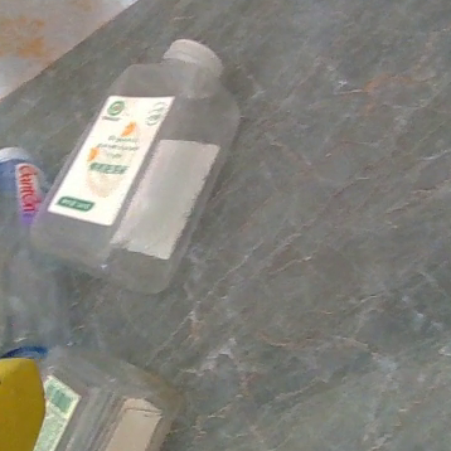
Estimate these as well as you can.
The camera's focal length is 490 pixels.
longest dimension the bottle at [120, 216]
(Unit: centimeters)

16.4 centimeters end to end.

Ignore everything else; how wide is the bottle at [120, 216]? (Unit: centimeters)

That'd be about 9.1 centimeters.

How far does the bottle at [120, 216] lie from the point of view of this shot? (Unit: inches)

The depth is 10.6 inches.

